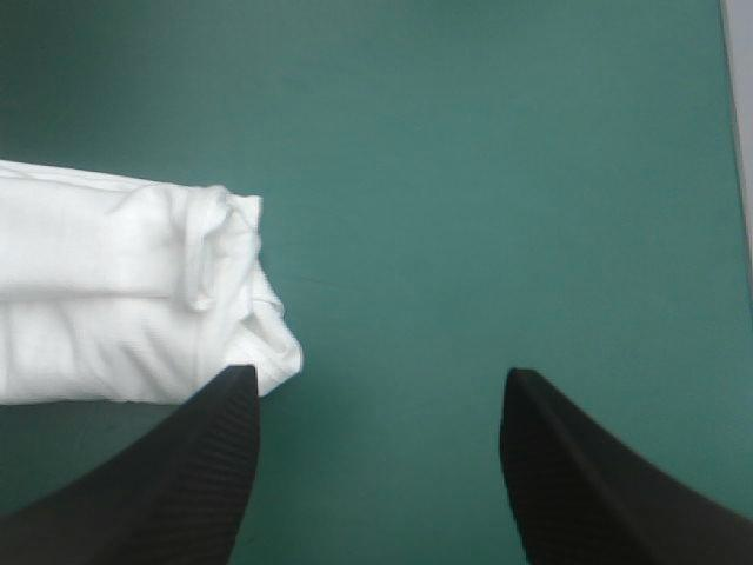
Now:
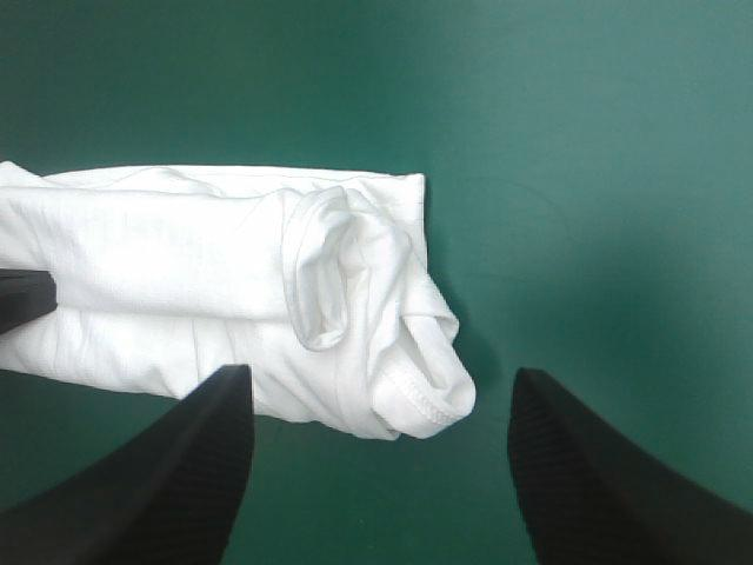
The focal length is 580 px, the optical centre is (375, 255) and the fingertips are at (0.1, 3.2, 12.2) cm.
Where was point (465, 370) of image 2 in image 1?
[295, 340]
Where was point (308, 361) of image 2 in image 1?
[169, 331]
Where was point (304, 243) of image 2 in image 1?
[206, 218]
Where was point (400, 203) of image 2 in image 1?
[248, 213]
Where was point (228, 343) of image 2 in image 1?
[62, 325]
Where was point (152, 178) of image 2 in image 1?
out of view
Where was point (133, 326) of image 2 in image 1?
out of view
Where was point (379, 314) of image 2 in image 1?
[237, 292]
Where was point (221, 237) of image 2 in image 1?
[92, 217]
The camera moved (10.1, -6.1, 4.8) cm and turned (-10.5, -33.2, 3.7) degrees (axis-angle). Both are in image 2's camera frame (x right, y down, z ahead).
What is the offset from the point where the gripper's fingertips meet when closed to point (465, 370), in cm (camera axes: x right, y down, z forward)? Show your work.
Same point in image 1: (295, 340)
Lens distortion: small
Corrected for the turn = (295, 340) rotated by (10.5, 33.2, -3.7) degrees = (652, 227)
Parallax in x = 652 - 465 = 187 px
Pixels from centre = 652 - 375 = 277 px
Depth = (focal length · move right - pixels from centre · move ahead) / parallax = (580 · 10.1 - 277 · 4.8) / 187 = (5858 - 1329.6) / 187 = 4528.4 / 187 = 24.2 cm
Right of the camera = (x - centre x) · depth / focal length = (465 - 375) · 24.2 / 580 = 3.8 cm
Down from the camera = (y - centre y) · depth / focal length = (370 - 255) · 24.2 / 580 = 4.8 cm
Offset = (right, down, depth) - fingertips = (3.8, 4.8, 24.2) - (0.1, 3.2, 12.2) = (3.7, 1.6, 12.0) cm
Between the fingers? no
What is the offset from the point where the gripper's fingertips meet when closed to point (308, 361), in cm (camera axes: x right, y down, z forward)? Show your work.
Same point in image 1: (169, 331)
Lens distortion: small
Corrected for the turn = (169, 331) rotated by (10.5, 33.2, -3.7) degrees = (518, 222)
Parallax in x = 518 - 308 = 210 px
Pixels from centre = 518 - 375 = 143 px
Depth = (focal length · move right - pixels from centre · move ahead) / parallax = (580 · 10.1 - 143 · 4.8) / 210 = (5858 - 686.4) / 210 = 5171.6 / 210 = 24.6 cm
Right of the camera = (x - centre x) · depth / focal length = (308 - 375) · 24.6 / 580 = -2.8 cm
Down from the camera = (y - centre y) · depth / focal length = (361 - 255) · 24.6 / 580 = 4.5 cm
Offset = (right, down, depth) - fingertips = (-2.8, 4.5, 24.6) - (0.1, 3.2, 12.2) = (-2.9, 1.3, 12.4) cm
Between the fingers? no
